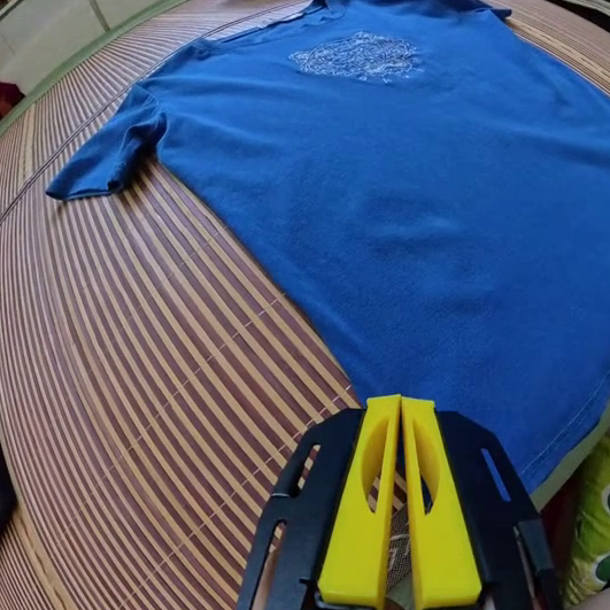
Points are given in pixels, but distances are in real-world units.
straight-line distance the spot at pixel <331, 218> to the spot at pixel <439, 128> - 8.8 in.
farther item, the spot at pixel <585, 336> vs the spot at pixel <439, 128> - The spot at pixel <439, 128>.
camera-nearest of the spot at pixel <124, 331> and the spot at pixel <407, 305> - The spot at pixel <407, 305>.
3D distance between the spot at pixel <124, 331> and the spot at pixel <407, 305> - 13.5 in.
